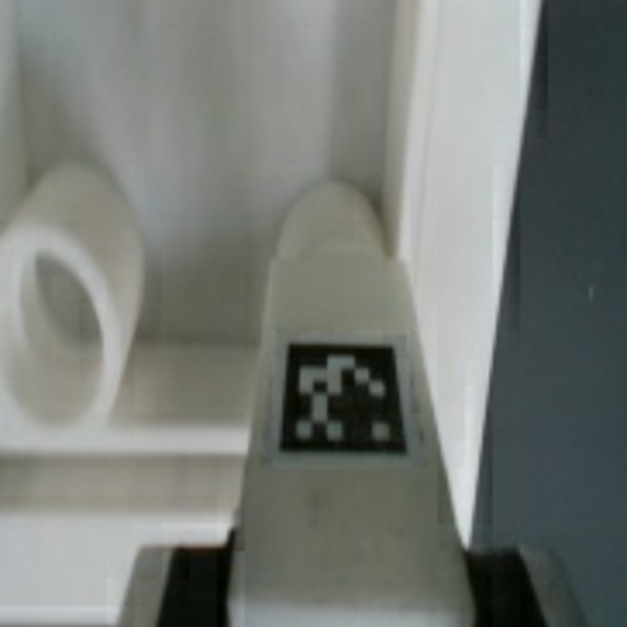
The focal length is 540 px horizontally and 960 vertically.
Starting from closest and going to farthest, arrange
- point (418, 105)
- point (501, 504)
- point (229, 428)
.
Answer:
point (418, 105) < point (229, 428) < point (501, 504)

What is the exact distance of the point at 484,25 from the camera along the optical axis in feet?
0.378

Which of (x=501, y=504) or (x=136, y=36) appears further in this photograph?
(x=501, y=504)

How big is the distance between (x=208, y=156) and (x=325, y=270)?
56mm

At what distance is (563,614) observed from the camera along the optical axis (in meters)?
0.073

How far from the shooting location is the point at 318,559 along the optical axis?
0.069 m

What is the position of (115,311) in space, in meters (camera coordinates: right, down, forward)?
(-0.047, 0.000, 0.129)

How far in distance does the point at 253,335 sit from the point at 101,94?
0.055 m

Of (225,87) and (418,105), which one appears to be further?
(225,87)

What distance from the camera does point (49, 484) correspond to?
14.9 cm

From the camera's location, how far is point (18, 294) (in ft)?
0.449

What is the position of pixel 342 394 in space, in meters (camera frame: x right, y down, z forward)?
(0.005, 0.007, 0.085)

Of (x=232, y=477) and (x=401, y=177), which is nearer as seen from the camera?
(x=401, y=177)

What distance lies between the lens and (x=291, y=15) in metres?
0.139

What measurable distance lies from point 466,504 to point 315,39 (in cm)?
8.0

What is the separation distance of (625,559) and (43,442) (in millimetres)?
188

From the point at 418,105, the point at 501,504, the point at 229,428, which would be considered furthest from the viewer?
the point at 501,504

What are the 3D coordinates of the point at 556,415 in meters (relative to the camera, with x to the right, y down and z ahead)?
(0.078, 0.018, 0.176)

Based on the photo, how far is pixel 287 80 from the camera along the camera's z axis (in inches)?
5.61

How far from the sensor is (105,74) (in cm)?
14.0

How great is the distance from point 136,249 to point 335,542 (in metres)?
0.096

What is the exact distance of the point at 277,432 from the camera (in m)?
0.081

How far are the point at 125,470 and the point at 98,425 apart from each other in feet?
0.065
